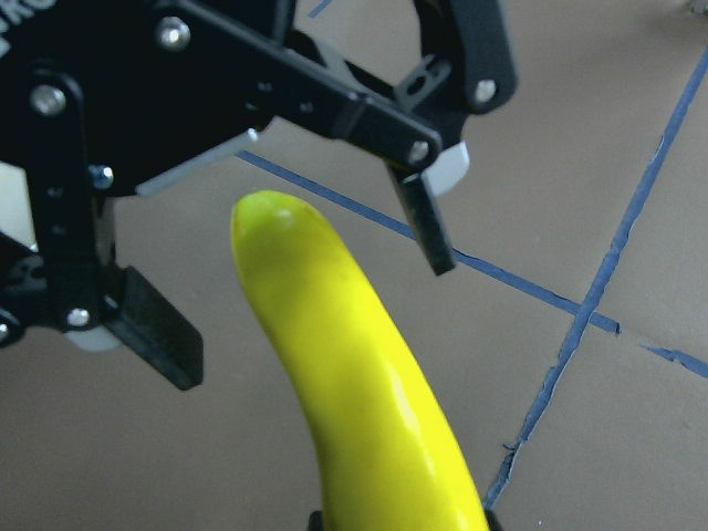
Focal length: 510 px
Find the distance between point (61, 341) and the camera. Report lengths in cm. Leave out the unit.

39.4

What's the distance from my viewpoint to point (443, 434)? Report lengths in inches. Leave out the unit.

4.9

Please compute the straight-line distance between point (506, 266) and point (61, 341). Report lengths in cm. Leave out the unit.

34.5

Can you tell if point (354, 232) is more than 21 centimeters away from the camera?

Yep

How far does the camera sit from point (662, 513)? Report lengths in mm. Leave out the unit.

289

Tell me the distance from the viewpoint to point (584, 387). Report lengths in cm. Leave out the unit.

33.2

